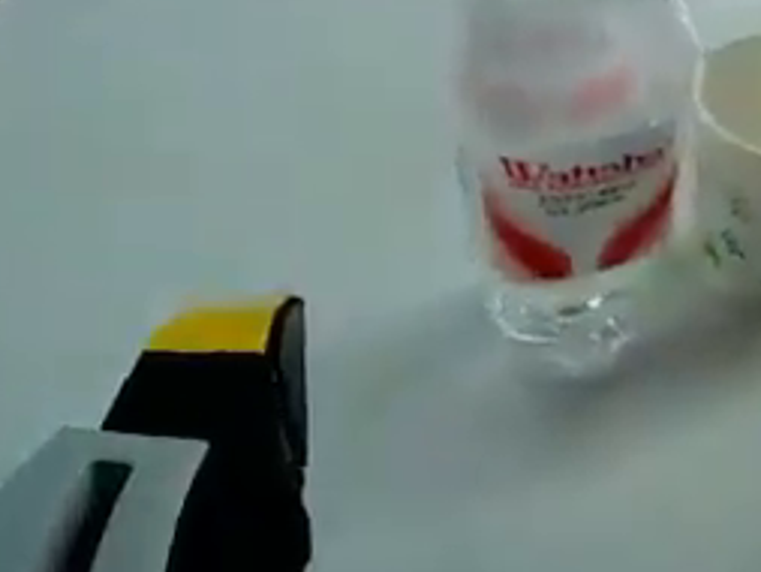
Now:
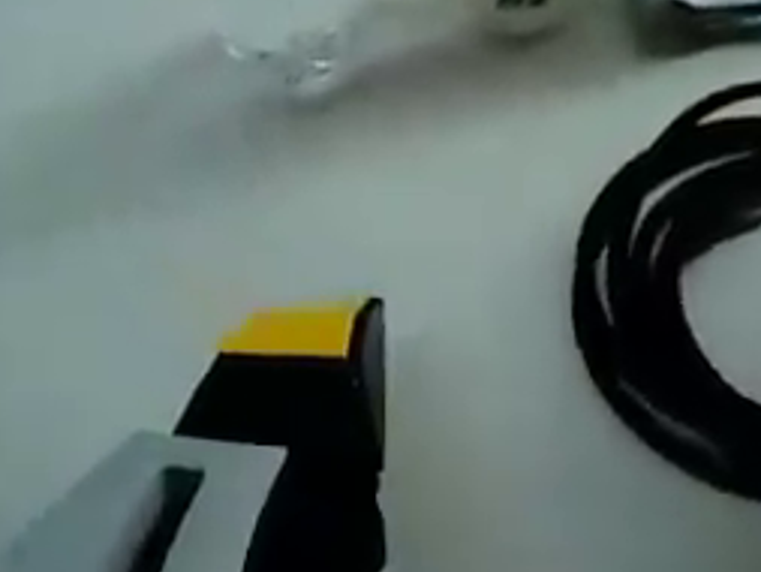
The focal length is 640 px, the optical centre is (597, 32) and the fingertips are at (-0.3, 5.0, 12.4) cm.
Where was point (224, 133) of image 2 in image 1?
[507, 410]
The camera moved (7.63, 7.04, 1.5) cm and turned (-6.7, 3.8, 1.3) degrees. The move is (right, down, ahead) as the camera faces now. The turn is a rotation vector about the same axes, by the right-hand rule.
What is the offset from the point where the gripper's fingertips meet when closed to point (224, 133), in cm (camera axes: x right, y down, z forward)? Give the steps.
Same point in image 1: (507, 410)
Lens distortion: too large to triangulate
Depth by eye ≈ 16.9 cm
Right of the camera ≈ -11.4 cm
Down from the camera ≈ 3.1 cm
From the fingertips = (right, down, depth) - fingertips = (-11.4, 3.1, 16.9) - (-0.3, 5.0, 12.4) = (-11.1, -1.9, 4.5) cm
If I closed now, would that point be between the fingertips? no
